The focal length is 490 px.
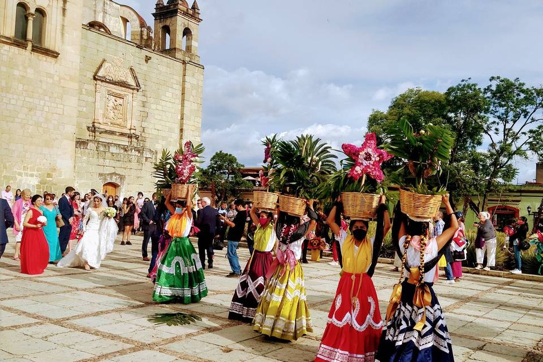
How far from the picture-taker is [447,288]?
1174 cm

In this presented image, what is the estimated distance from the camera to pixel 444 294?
424 inches

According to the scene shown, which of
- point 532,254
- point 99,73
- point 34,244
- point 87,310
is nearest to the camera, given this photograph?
point 87,310

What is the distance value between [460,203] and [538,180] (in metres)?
8.13

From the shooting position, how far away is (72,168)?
78.6 feet

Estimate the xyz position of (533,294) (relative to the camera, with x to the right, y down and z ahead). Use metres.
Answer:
(6.08, 2.64, 11.47)

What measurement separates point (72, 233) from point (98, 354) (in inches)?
366

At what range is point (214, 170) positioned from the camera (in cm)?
3922

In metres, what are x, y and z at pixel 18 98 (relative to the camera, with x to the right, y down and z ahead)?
(-11.20, -3.67, 21.88)

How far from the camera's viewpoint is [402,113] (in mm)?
33906

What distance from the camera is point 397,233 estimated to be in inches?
195

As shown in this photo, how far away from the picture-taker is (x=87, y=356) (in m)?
5.28

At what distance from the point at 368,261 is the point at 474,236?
42.7 ft

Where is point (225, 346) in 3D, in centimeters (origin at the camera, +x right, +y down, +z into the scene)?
(-55, 198, 591)

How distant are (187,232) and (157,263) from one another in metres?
0.95

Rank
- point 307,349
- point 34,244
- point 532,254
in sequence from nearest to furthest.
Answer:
point 307,349 < point 34,244 < point 532,254

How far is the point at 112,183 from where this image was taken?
26.0 meters

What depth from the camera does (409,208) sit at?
15.4 feet

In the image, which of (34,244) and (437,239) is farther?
(34,244)

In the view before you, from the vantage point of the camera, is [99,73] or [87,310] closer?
[87,310]

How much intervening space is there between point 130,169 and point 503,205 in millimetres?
26642

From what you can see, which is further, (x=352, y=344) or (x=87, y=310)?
(x=87, y=310)

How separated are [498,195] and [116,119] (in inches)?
1066
